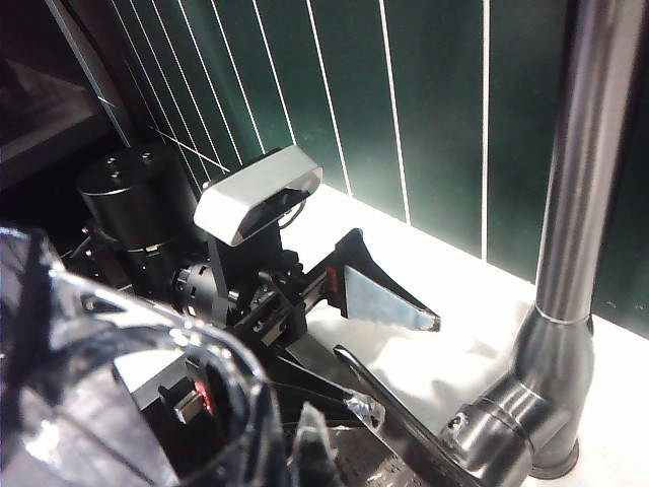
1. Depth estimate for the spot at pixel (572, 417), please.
9.9in
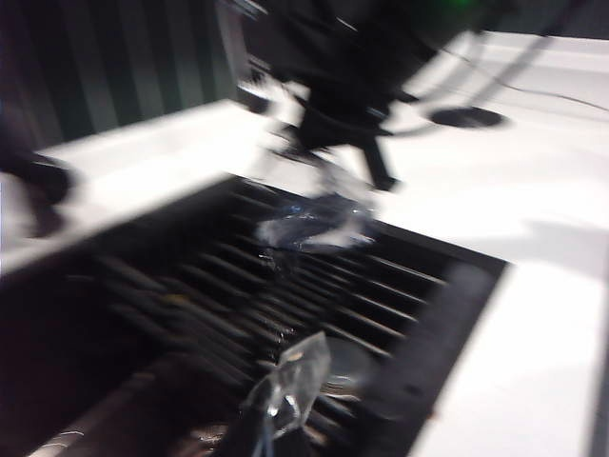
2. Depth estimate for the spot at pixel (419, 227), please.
20.1in
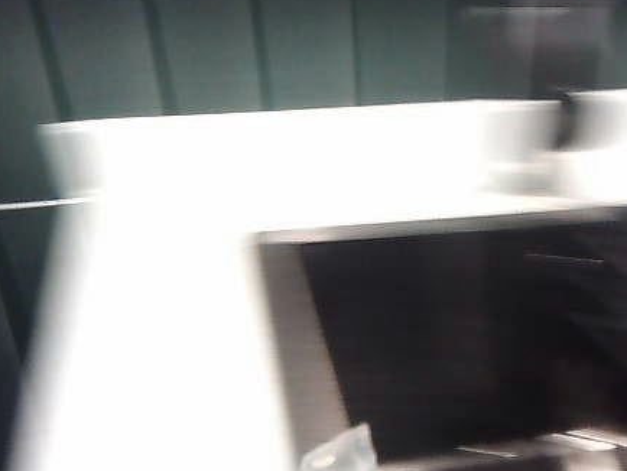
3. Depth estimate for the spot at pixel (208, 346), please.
13.3in
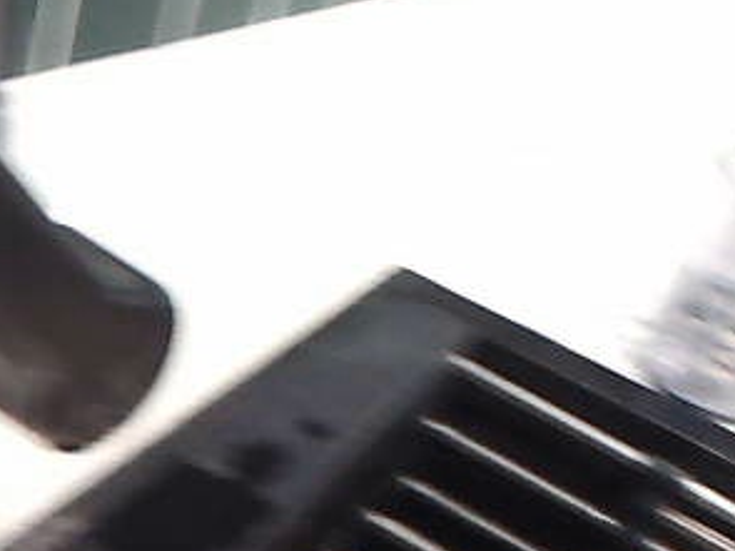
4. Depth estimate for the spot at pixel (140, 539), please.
12.4in
